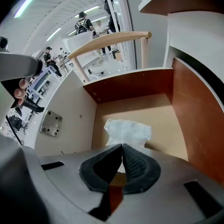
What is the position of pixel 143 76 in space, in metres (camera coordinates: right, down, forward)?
(0.085, -0.100, 0.156)

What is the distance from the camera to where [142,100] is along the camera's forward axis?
214 millimetres

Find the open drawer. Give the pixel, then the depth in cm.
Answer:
(130,89), 20.3 cm

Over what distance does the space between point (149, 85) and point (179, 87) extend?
3.55 inches

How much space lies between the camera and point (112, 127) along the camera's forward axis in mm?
131

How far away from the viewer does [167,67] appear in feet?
0.401

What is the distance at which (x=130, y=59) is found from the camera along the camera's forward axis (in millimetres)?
434

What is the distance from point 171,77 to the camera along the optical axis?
0.130 m

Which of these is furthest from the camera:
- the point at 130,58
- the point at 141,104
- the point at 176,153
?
the point at 130,58

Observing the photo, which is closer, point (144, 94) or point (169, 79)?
point (169, 79)

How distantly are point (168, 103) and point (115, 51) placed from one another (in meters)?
2.443

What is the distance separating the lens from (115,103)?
0.246 m

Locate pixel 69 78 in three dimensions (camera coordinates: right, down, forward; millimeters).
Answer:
(-112, -87, 152)

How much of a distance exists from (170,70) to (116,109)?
209 millimetres

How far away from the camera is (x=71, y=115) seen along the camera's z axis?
15.1cm

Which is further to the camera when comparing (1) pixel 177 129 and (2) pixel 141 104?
(2) pixel 141 104

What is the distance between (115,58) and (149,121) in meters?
2.337

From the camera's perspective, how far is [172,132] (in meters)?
0.132
